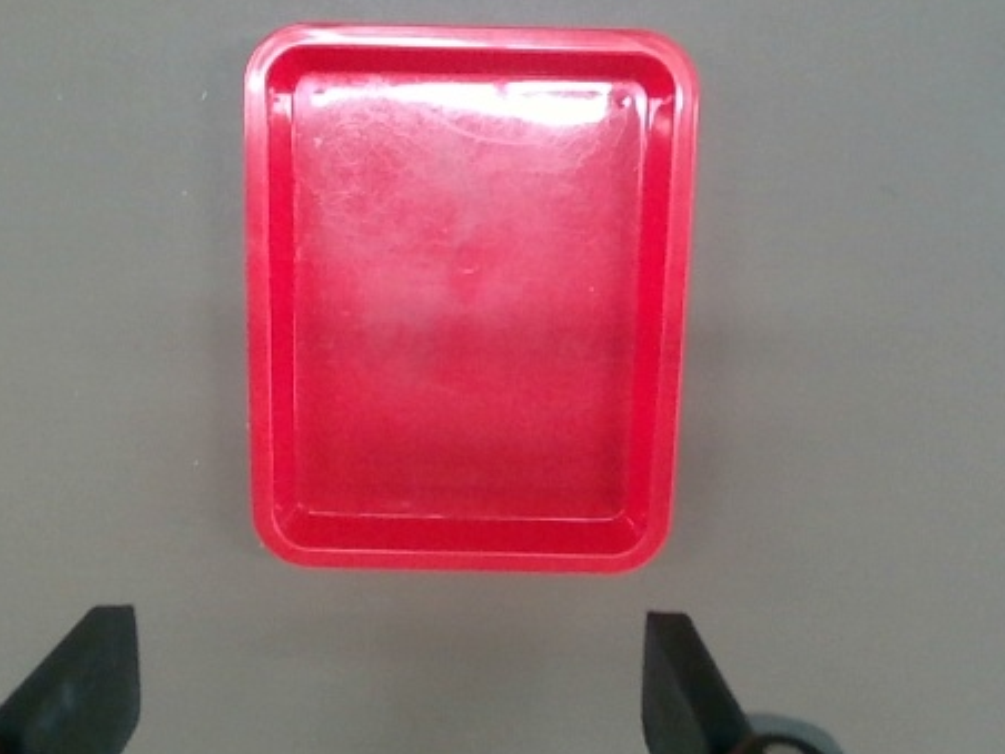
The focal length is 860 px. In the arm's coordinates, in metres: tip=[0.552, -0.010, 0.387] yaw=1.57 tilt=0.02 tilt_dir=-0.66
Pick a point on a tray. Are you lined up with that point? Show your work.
Tray: pixel (468, 303)
Going straight down, the gripper lands at: (443, 328)
Gap right in the image ≈ 0.016 m
Gap up in the image ≈ 0.016 m
Image right, in the arm's axes = (cos(yaw), sin(yaw)) = (cos(1.57), sin(1.57)) = (0.001, 1.000)
Image up, in the arm's axes = (-sin(yaw), cos(yaw)) = (-1.000, 0.001)
Move = gap right × image right + gap up × image up = 0.016 × (0.001, 1.000) + 0.016 × (-1.000, 0.001) = (-0.016, 0.016) m
Goal = tip + move = (0.552, -0.010) + (-0.016, 0.016) = (0.536, 0.006) m
Length of the move = √((-0.016)² + 0.016²) = 0.023 m
Lined up (within 0.02 m)? 0.023 ≥ 0.02, so no
